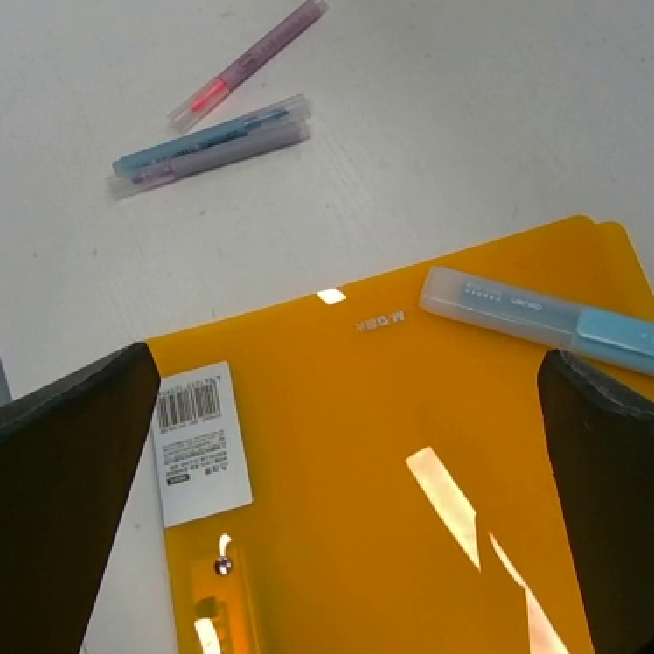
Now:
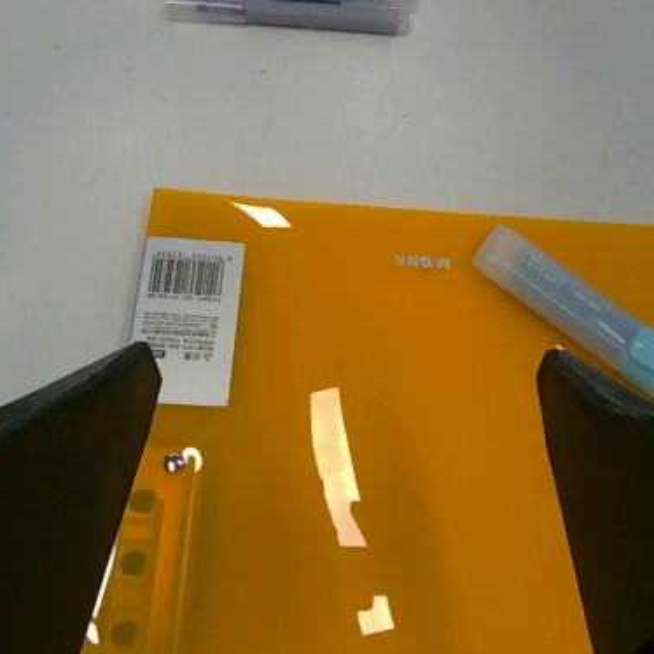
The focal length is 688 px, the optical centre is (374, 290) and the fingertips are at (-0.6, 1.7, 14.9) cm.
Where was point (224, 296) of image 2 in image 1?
[223, 410]
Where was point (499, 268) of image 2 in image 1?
[442, 304]
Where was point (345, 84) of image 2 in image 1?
[272, 198]
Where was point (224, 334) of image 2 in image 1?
[233, 442]
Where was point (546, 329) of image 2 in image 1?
[505, 340]
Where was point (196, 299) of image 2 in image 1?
[201, 421]
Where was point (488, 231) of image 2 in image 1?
[425, 275]
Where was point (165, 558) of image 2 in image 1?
out of view
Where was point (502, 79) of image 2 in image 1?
[400, 143]
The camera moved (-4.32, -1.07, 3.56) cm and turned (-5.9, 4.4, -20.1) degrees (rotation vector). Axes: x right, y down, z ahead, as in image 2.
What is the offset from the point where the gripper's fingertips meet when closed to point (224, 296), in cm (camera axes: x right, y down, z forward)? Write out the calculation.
In image 1: (223, 410)
Lens distortion: small
With the camera's turn undone = (223, 410) rotated by (5.9, -4.4, 20.1) degrees = (149, 272)
Shift in x = 149 - 224 = -75 px
Pixels from centre = 149 - 374 = -225 px
Depth = (focal length * move right - pixels from centre * move ahead) / shift = (688 * (-4.32) - (-225) * 3.56) / (-75) = (-2972.16 - (-801)) / (-75) = -2171.16 / (-75) = 28.9 cm
Right of the camera = (x - centre x) * depth / focal length = (224 - 374) * 28.9 / 688 = -6.3 cm
Down from the camera = (y - centre y) * depth / focal length = (296 - 290) * 28.9 / 688 = 0.3 cm
From the fingertips = (right, down, depth) - fingertips = (-6.3, 0.3, 28.9) - (-0.6, 1.7, 14.9) = (-5.7, -1.4, 14.0) cm
Would the fingertips close on that exact spot? no
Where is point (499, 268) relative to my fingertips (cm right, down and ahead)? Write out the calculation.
In image 1: (442, 304)
Lens distortion: small
With the camera's turn undone = (442, 304) rotated by (5.9, -4.4, 20.1) degrees = (393, 248)
Shift in x = 393 - 499 = -106 px
Pixels from centre = 393 - 374 = 19 px
Depth = (focal length * move right - pixels from centre * move ahead) / shift = (688 * (-4.32) - 19 * 3.56) / (-106) = (-2972.16 - 67.64) / (-106) = -3039.8 / (-106) = 28.7 cm
Right of the camera = (x - centre x) * depth / focal length = (499 - 374) * 28.7 / 688 = 5.2 cm
Down from the camera = (y - centre y) * depth / focal length = (268 - 290) * 28.7 / 688 = -0.9 cm
From the fingertips = (right, down, depth) - fingertips = (5.2, -0.9, 28.7) - (-0.6, 1.7, 14.9) = (5.8, -2.6, 13.8) cm
Would the fingertips close on that exact spot? no
